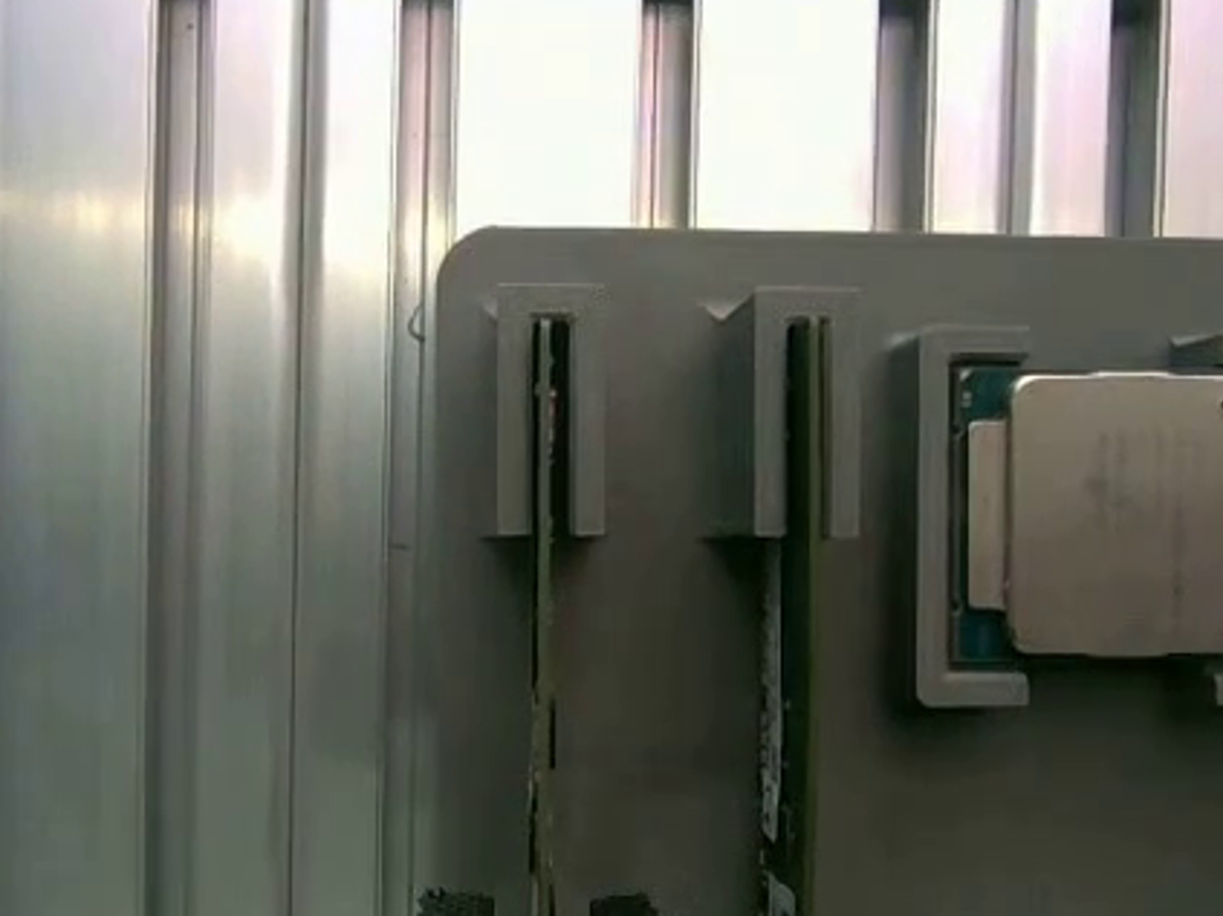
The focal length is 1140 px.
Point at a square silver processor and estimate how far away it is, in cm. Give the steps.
Position in the image: (1129, 472)
Endpoints: (1130, 374), (1130, 657)
Apparent size = 657 - 374 = 283 px
True size ≈ 4.3 cm
Depth = focal length * true size / apparent size = 1140 * 4.3 / 283 = 17.3 cm
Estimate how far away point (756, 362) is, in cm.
16.1
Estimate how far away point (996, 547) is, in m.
0.17
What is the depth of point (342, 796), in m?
0.19
